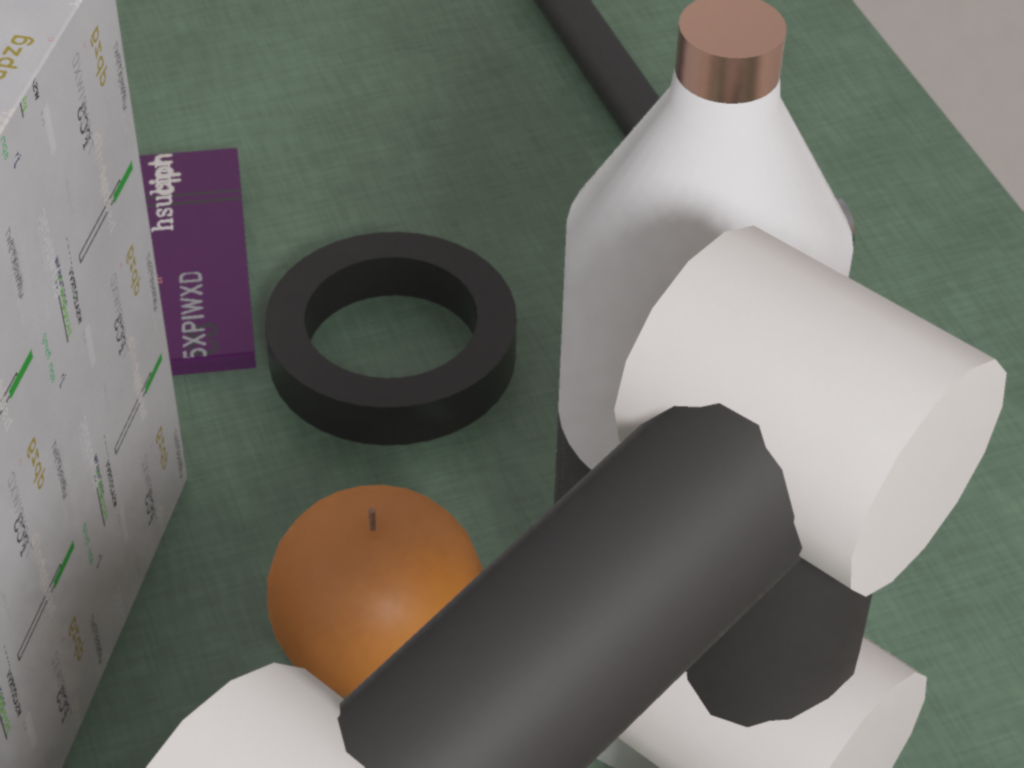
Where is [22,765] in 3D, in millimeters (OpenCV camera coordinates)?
(-172, 134, 724)

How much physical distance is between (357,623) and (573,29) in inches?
16.64

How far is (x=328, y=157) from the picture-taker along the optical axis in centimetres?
101.5

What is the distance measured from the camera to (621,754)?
764 millimetres

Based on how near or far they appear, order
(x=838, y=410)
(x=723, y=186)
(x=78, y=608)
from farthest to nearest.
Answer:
(x=78, y=608)
(x=723, y=186)
(x=838, y=410)

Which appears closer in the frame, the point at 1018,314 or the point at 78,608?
the point at 78,608

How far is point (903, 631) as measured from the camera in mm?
817

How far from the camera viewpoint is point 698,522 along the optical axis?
490mm

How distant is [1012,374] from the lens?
918 mm

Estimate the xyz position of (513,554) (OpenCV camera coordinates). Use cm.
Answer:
(0.0, 4.1, 49.8)

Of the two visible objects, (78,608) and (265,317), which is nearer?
(78,608)

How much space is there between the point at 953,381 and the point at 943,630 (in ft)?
1.16

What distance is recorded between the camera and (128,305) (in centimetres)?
75.6

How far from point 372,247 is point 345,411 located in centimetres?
9.7

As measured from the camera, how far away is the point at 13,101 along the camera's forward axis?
0.62 m

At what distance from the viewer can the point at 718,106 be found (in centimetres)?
57.7

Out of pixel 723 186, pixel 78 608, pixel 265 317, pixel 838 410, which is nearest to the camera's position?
pixel 838 410

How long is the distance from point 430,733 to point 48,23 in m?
0.29

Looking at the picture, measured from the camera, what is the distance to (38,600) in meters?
0.71

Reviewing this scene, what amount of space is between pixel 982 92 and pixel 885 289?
53.91 inches

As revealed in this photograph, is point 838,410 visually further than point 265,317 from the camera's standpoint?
No

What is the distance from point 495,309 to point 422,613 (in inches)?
7.96

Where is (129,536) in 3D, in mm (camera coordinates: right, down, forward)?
(-149, 59, 802)
